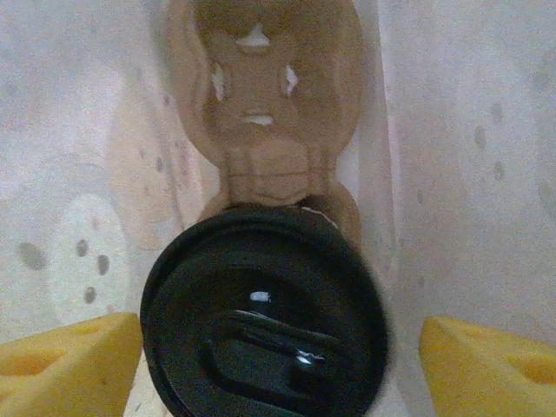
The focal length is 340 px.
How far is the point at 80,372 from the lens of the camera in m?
0.067

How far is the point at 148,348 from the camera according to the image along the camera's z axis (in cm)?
10.3

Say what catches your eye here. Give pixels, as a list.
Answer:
- white dotted paper bag [469, 174]
- brown pulp carrier [265, 95]
- black lid [261, 321]

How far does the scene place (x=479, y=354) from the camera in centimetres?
6.9

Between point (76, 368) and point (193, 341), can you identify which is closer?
point (76, 368)

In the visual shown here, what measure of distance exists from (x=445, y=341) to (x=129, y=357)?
8.0 cm

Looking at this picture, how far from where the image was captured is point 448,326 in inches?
3.24

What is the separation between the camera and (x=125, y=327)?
8.6cm

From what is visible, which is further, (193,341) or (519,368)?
(193,341)

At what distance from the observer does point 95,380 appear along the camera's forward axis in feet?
0.240

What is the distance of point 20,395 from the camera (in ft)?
0.184

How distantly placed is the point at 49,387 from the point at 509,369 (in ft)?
0.277

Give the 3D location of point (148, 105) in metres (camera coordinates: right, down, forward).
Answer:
(-0.081, -0.065, 0.216)

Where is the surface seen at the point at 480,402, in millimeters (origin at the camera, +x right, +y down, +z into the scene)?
(41, 39, 68)

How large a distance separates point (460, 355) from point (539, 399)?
20 millimetres

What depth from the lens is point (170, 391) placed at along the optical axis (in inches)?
4.09
